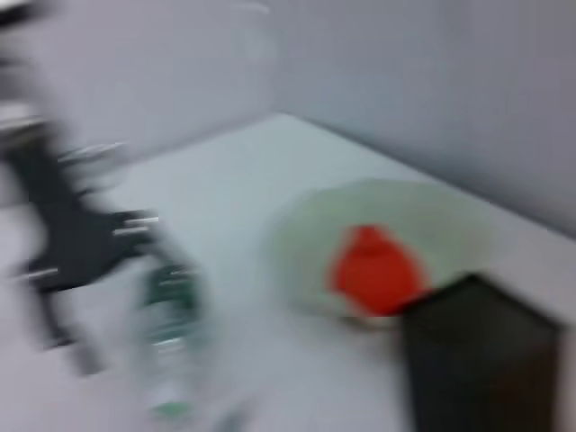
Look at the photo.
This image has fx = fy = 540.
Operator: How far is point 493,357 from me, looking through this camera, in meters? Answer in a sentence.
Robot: The camera sees point 493,357 at a depth of 0.297 meters.
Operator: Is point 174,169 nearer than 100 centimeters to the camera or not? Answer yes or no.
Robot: Yes.
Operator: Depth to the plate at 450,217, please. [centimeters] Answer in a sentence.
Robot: Seen from the camera, the plate at 450,217 lies at a depth of 54.9 centimeters.
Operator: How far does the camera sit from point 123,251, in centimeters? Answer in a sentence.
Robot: From where the picture was taken, point 123,251 is about 40.1 centimeters away.
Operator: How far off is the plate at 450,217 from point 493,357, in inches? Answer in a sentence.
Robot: Taking depth into account, point 493,357 and the plate at 450,217 are 10.6 inches apart.
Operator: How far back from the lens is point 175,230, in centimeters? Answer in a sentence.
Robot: Point 175,230 has a depth from the camera of 67.2 centimeters.
